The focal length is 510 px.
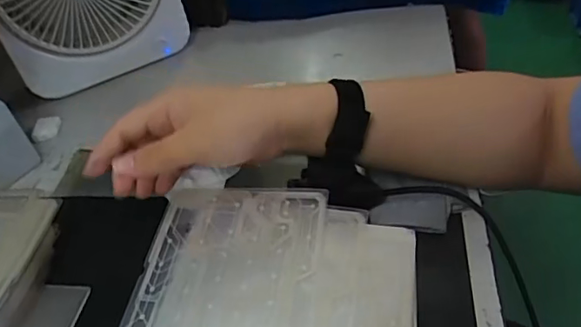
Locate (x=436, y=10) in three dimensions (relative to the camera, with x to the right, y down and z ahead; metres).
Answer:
(0.196, -0.205, 0.664)

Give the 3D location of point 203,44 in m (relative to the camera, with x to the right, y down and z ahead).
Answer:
(-0.110, -0.152, 0.647)

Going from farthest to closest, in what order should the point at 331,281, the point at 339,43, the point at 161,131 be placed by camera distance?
the point at 339,43, the point at 161,131, the point at 331,281

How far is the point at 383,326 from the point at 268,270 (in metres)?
0.083

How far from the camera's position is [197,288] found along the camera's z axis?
345mm

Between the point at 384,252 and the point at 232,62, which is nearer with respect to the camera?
the point at 384,252

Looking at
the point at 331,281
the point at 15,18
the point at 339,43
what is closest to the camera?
the point at 331,281

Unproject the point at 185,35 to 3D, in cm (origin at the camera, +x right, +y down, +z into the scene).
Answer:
(-12.8, -15.8, 62.2)

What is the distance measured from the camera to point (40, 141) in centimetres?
53.7

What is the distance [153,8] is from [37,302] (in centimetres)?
33.9

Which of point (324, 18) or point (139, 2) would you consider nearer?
point (139, 2)

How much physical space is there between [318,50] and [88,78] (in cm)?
27.4

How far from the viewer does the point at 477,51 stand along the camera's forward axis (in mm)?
1596

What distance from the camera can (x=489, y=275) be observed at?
1.213ft

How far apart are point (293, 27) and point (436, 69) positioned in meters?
0.195

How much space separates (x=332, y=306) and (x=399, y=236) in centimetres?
7.5

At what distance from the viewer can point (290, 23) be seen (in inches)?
26.23

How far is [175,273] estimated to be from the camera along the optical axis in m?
0.355

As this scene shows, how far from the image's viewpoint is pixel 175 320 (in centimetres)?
33.0

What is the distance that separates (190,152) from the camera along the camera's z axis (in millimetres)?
359

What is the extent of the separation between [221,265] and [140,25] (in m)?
0.352

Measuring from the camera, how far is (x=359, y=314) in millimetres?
320
